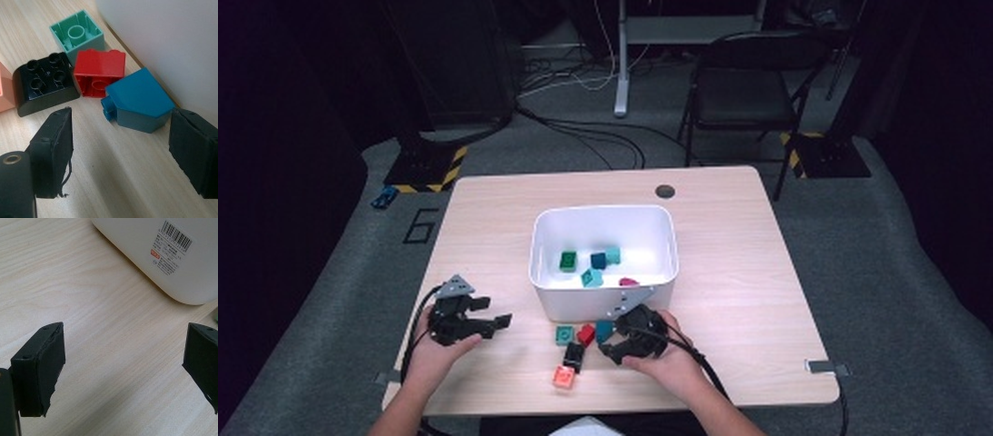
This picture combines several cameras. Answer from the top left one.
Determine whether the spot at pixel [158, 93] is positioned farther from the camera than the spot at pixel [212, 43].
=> yes
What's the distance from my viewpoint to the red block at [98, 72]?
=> ~12.2 centimeters
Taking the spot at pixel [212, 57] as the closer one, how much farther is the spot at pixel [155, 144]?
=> ~4.8 centimeters
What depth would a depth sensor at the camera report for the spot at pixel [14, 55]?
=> ~17.2 centimeters
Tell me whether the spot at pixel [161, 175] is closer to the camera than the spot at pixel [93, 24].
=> yes
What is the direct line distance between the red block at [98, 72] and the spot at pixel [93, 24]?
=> ~4.9 centimeters
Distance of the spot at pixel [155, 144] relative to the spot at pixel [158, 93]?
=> ~3.9 centimeters
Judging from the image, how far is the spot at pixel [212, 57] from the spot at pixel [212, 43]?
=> ~0.7 centimeters
